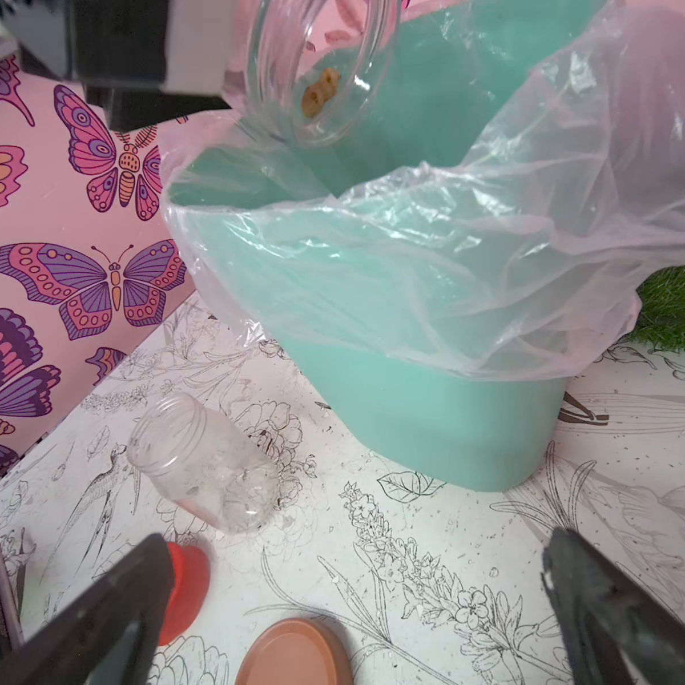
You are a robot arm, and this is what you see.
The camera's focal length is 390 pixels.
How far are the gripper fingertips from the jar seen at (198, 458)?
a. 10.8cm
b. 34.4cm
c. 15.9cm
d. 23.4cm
d.
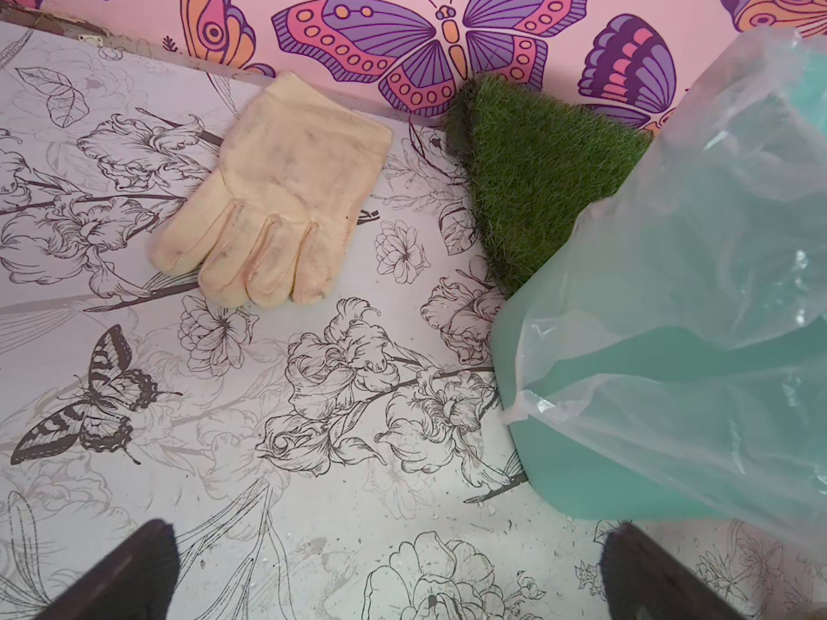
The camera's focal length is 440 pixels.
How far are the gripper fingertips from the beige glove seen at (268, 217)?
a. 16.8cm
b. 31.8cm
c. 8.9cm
b.
